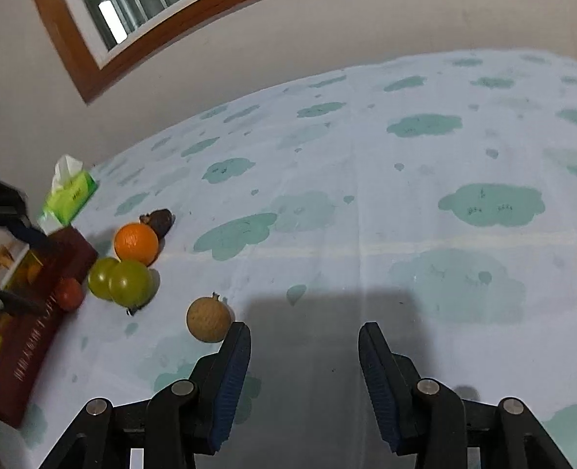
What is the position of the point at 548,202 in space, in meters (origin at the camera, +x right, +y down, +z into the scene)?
(0.160, -0.024, 0.134)

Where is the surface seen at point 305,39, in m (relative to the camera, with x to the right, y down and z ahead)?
(0.037, -0.490, 0.639)

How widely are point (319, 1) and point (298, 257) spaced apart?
0.696 metres

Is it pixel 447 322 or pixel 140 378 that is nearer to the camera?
pixel 447 322

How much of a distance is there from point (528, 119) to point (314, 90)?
31.7cm

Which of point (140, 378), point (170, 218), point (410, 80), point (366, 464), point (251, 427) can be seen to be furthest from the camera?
point (410, 80)

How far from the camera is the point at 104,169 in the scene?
67.8 cm

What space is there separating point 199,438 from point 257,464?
2.39 inches

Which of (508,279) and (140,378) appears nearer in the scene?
(508,279)

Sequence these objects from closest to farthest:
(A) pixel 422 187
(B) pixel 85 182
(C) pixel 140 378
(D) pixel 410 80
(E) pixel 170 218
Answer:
(C) pixel 140 378
(A) pixel 422 187
(E) pixel 170 218
(D) pixel 410 80
(B) pixel 85 182

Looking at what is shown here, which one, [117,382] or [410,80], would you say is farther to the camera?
[410,80]

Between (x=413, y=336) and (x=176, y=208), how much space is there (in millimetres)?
258

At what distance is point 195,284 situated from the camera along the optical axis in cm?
19.8

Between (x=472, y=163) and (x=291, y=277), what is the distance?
153mm

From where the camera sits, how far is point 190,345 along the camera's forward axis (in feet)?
0.525

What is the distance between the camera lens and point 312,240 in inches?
7.33

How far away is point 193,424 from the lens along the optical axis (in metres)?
0.064

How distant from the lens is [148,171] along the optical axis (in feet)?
1.475

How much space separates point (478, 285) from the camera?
12.0cm

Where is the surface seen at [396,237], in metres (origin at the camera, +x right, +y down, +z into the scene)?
(0.061, 0.001, 0.162)

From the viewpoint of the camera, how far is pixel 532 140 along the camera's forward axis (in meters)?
0.178

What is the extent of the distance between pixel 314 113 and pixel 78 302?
1.126 ft

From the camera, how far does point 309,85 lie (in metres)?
0.473
